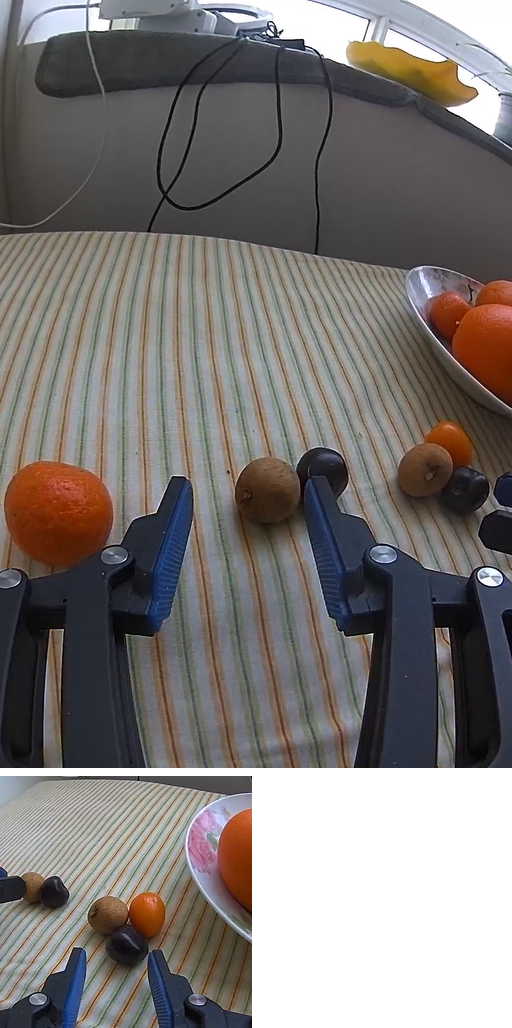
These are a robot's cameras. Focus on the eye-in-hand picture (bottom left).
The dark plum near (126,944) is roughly 2.5 centimetres across.
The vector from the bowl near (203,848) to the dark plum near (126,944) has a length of 8.9 centimetres.
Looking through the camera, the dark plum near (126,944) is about 13.2 centimetres away.
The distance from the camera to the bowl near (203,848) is 15.7 centimetres.
